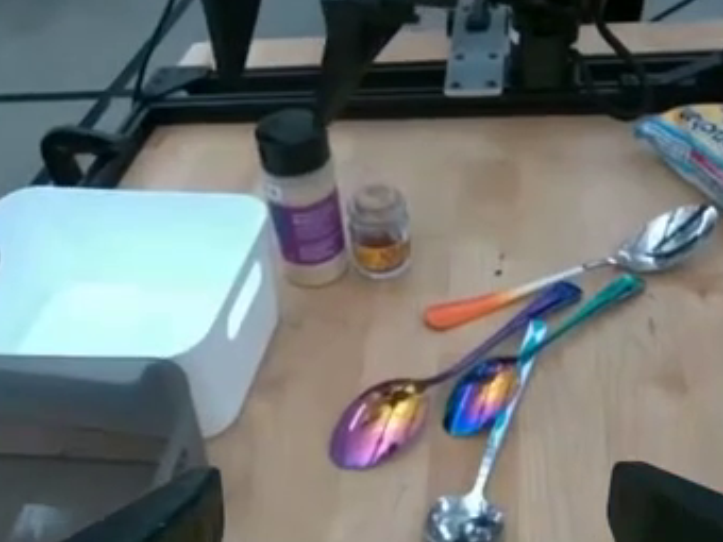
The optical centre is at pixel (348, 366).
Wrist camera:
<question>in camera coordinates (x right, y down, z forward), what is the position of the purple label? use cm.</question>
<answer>(-2.6, -9.1, 44.3)</answer>
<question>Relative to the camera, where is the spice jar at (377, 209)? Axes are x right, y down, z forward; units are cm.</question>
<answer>(1.9, -10.2, 44.7)</answer>
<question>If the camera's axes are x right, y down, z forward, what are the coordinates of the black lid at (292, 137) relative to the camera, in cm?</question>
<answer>(-3.3, -13.6, 40.7)</answer>
